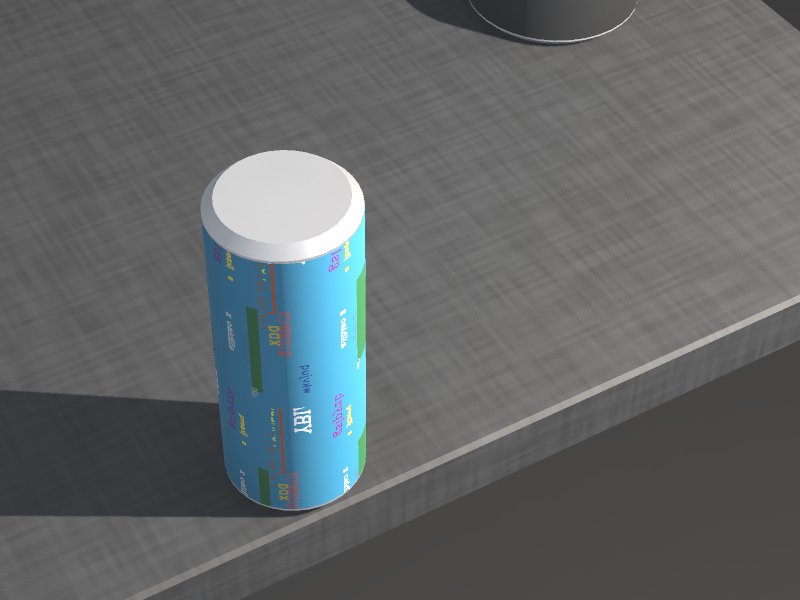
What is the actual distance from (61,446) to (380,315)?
0.139m

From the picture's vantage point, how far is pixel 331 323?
0.570 m

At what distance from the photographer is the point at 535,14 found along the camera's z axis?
2.699 ft

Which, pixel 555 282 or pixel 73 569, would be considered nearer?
pixel 73 569

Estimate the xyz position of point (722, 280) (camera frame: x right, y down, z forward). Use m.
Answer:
(0.134, -0.008, 0.725)

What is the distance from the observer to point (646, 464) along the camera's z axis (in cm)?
183.5

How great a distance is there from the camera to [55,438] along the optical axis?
66.0cm

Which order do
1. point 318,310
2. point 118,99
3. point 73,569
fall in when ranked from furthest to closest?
point 118,99 → point 73,569 → point 318,310

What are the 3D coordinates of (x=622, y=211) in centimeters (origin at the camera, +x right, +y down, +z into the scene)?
(9.7, -3.8, 75.4)

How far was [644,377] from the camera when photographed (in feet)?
2.273

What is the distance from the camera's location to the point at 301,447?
0.607m

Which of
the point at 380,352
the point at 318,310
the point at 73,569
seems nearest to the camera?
the point at 318,310

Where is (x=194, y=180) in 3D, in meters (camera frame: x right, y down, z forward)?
(-0.091, -0.053, 0.765)

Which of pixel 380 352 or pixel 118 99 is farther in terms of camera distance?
pixel 118 99

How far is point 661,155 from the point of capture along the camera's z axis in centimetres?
78.0

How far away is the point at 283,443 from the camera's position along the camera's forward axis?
0.605 m

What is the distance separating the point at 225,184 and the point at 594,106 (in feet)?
0.945

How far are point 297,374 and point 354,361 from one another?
2.4 cm

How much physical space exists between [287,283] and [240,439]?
0.087 m

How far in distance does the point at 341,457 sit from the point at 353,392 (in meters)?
0.030

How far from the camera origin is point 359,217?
0.557 m

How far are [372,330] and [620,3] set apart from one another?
0.762ft

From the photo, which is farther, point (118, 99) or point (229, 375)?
point (118, 99)
